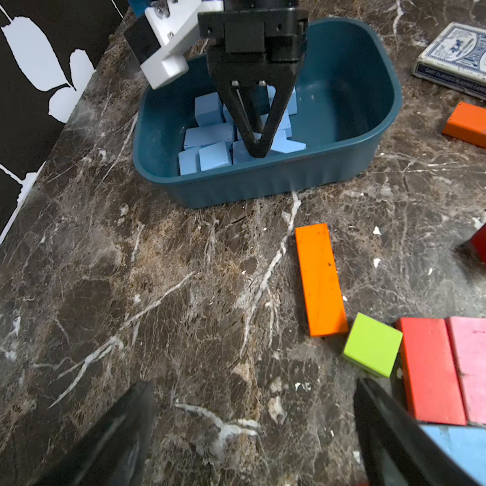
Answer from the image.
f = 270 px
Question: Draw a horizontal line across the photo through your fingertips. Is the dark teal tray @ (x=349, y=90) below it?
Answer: No.

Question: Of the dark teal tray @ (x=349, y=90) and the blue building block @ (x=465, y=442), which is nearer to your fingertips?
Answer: My pick is the blue building block.

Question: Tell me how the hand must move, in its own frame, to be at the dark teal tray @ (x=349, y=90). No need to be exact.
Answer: The fingertips will meet the dark teal tray @ (x=349, y=90) after a gripper-frame move of 0.11 m right, 0.09 m up and 0.29 m forward.

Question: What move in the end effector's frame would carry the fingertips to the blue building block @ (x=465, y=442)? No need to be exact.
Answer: It's 0.13 m right, 0.09 m down and 0.03 m forward.

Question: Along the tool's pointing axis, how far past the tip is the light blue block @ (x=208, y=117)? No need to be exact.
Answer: Around 0.28 m forward.

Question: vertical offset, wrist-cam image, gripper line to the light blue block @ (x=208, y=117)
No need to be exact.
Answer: 0.06 m up in the tool frame.

